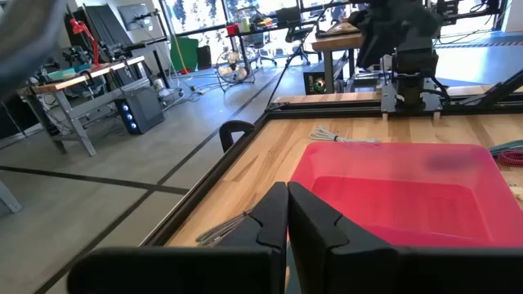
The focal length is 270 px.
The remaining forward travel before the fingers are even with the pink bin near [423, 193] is 10 inches.
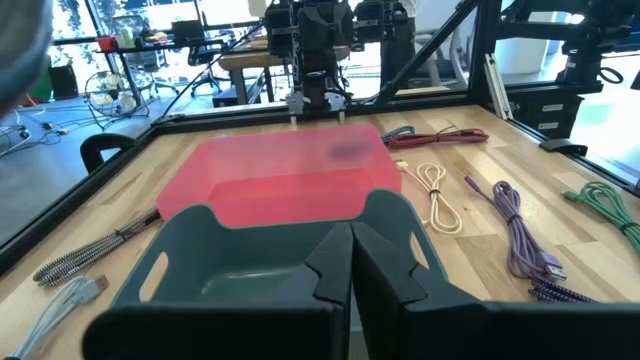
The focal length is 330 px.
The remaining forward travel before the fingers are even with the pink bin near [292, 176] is 15 inches.
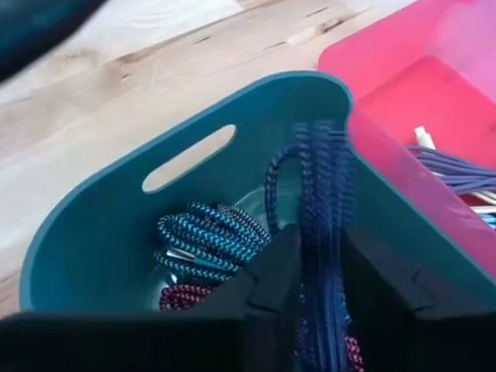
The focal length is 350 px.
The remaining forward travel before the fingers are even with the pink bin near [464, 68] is 9 inches.
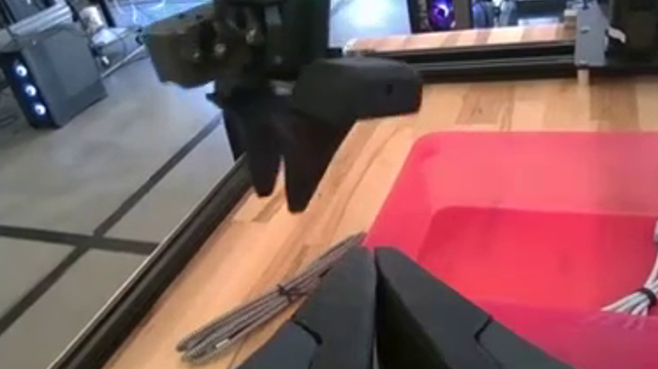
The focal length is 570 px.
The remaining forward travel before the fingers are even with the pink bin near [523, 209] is 13 inches.
